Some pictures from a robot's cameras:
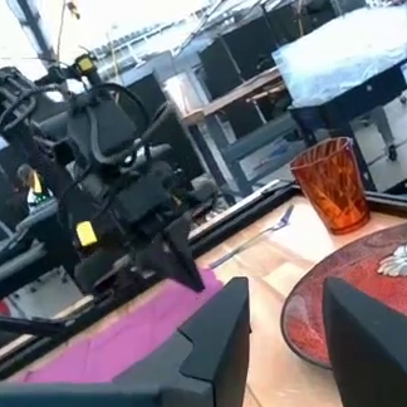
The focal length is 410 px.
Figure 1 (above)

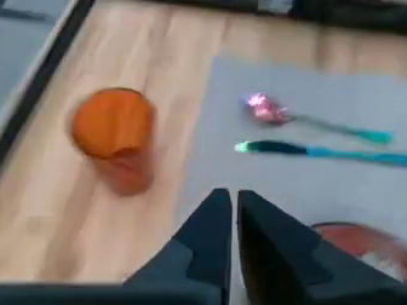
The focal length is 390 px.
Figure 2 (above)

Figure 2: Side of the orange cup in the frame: left.
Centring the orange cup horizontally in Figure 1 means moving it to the left.
